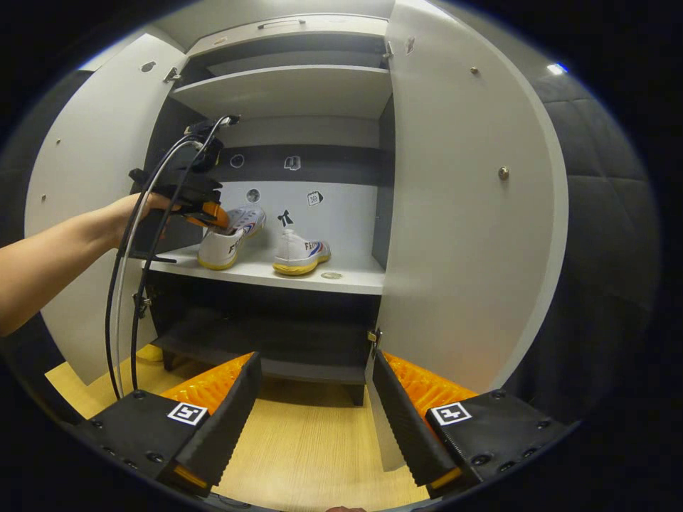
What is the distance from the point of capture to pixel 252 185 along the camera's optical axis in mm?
557

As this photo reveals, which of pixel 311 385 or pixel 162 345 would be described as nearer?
pixel 162 345

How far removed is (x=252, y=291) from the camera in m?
0.609

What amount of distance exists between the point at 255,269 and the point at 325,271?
123 millimetres

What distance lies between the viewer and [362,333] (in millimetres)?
501

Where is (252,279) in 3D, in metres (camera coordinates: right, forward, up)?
(-0.139, 0.333, -0.041)

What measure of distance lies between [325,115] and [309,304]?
1.987 ft

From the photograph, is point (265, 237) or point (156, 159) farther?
point (265, 237)

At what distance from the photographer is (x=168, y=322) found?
0.387 m

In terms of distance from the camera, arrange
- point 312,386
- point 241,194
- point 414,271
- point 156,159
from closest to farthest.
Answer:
point 414,271, point 156,159, point 312,386, point 241,194

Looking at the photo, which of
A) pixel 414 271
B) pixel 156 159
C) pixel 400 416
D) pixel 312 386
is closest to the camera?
pixel 400 416

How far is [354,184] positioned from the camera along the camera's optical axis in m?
0.571

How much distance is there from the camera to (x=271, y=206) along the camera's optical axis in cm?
57.2

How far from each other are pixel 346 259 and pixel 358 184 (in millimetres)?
228

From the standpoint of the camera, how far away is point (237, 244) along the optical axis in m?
0.361

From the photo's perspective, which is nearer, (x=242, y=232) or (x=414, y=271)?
(x=414, y=271)

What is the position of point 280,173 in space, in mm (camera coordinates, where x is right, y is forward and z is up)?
(-157, 555, 253)

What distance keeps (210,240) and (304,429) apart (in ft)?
1.391

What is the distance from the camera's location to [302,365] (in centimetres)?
36.1

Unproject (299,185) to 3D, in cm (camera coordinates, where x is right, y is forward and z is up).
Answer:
(-10.6, 56.5, 21.0)

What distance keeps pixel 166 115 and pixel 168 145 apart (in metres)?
0.086

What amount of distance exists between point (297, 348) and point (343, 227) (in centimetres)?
35.7

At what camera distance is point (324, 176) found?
1.845 feet
